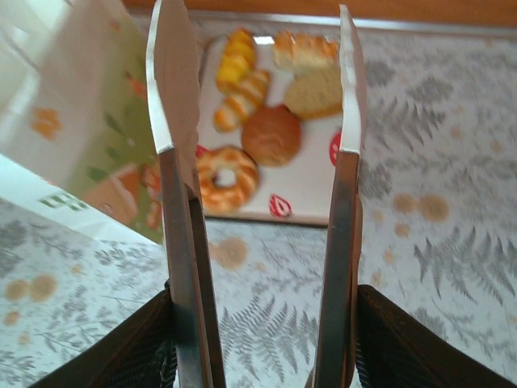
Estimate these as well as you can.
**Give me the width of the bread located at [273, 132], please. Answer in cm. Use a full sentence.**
The bread located at [273, 132] measures 9.1 cm across.

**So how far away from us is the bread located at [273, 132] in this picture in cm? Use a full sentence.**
The distance from the camera to the bread located at [273, 132] is 44.8 cm.

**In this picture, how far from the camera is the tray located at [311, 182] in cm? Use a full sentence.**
Relative to the camera, the tray located at [311, 182] sits at a depth of 46.6 cm.

